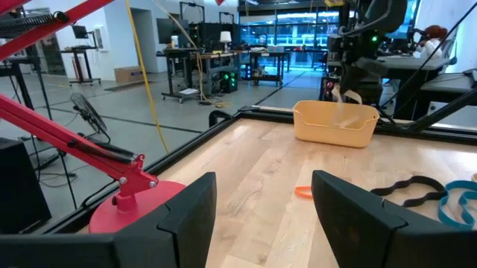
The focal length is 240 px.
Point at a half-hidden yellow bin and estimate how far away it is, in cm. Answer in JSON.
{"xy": [317, 115], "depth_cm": 70.6}
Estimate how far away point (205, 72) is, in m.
4.758
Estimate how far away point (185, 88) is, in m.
5.043
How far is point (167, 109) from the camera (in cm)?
415.6
